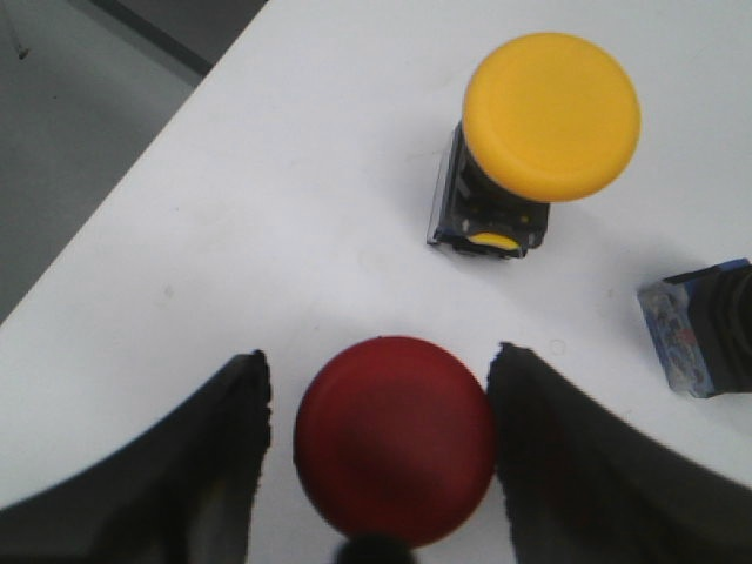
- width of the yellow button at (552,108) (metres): 0.038
